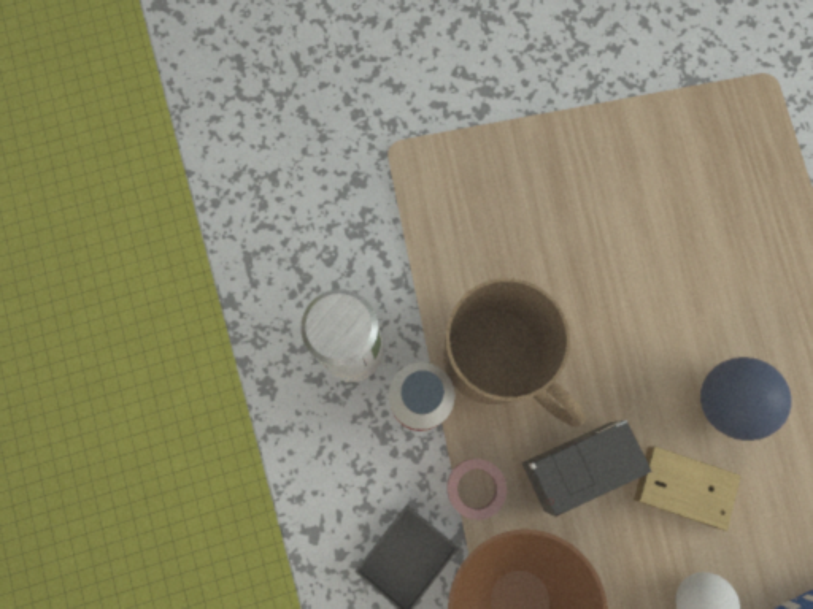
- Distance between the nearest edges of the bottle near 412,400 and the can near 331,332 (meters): 0.021 m
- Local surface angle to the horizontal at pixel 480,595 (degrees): 50°
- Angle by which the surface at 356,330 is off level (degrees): 0°
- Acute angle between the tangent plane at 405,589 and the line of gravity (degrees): 90°
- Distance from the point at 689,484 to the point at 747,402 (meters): 0.084 m
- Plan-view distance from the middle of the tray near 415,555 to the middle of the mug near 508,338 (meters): 0.180 m
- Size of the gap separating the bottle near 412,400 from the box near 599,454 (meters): 0.073 m
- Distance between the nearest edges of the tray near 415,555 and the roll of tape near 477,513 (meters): 0.022 m
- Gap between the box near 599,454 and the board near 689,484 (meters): 0.007 m
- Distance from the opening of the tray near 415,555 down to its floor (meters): 0.014 m
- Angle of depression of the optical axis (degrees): 79°
